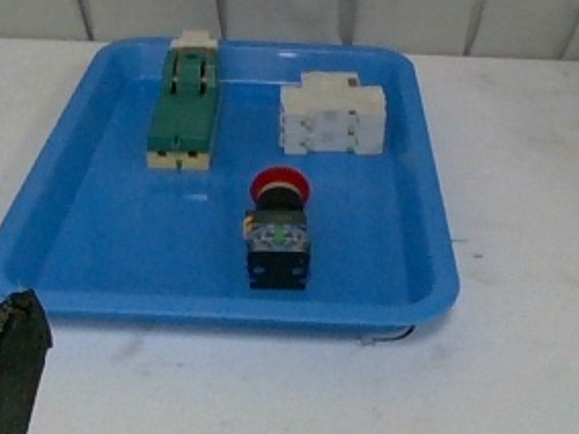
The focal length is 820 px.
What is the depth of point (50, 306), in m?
0.429
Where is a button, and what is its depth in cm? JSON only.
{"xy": [281, 230], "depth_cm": 47.6}
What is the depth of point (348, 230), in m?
0.532
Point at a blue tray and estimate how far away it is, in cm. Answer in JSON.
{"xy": [76, 244], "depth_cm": 51.0}
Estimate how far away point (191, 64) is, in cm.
62.7
